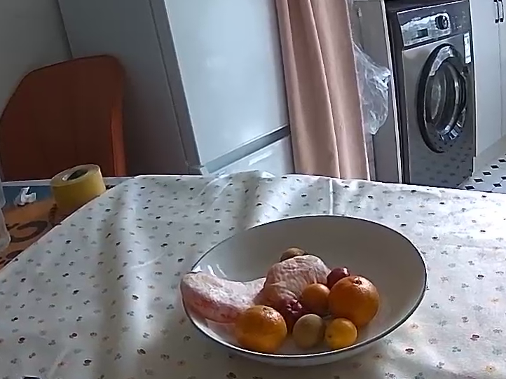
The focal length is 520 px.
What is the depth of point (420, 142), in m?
1.839
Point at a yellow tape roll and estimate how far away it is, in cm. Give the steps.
Location: (77, 185)
Opposite edges: (54, 198), (102, 174)
Size in the image = √((102 - 54)² + (198 - 174)²) = 54 px
Physical size ≈ 8.0 cm
Distance from the camera = focal length × physical size / size in the image = 520 × 8.0 / 54 = 77.0 cm
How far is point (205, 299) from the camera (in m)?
0.417
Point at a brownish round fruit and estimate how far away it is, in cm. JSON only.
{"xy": [314, 298], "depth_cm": 42.8}
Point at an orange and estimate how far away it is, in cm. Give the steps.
Location: (353, 298)
Opposite edges: (332, 289), (378, 310)
Size in the image = √((378 - 332)² + (310 - 289)²) = 51 px
Physical size ≈ 4.1 cm
Distance from the camera = focal length × physical size / size in the image = 520 × 4.1 / 51 = 41.8 cm
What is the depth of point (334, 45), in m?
1.350
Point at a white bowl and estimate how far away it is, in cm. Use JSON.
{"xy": [361, 245], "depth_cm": 48.2}
